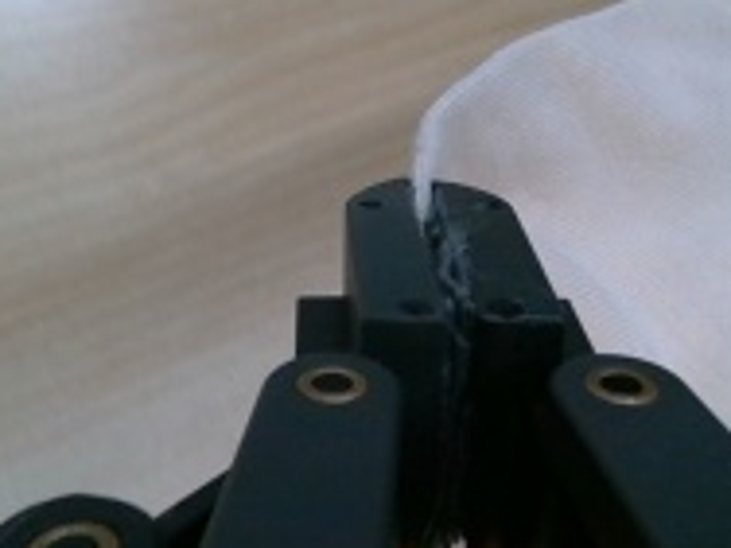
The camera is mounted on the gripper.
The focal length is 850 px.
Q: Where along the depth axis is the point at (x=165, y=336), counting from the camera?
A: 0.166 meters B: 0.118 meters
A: A
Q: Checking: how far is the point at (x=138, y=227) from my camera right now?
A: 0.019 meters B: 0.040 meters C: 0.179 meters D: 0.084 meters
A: C
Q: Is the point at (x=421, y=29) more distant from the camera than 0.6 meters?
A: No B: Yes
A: A
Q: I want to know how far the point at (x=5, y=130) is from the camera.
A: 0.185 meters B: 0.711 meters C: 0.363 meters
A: A
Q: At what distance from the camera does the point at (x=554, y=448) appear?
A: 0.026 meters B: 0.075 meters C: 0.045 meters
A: B
